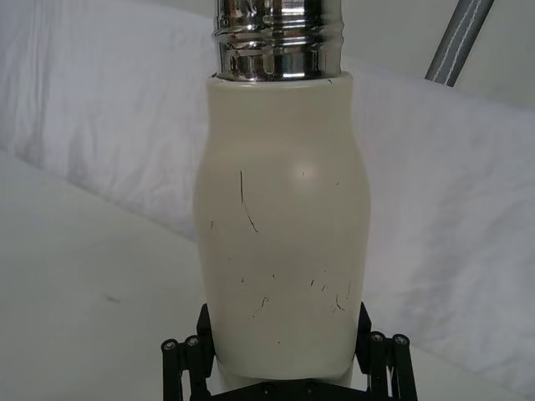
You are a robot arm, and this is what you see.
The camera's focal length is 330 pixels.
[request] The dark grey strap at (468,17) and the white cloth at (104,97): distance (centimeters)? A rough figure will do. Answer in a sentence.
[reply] Going straight from the dark grey strap at (468,17) to the white cloth at (104,97) covers 61 cm.
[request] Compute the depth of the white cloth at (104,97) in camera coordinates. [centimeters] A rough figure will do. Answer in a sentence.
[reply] The depth of the white cloth at (104,97) is 55 cm.
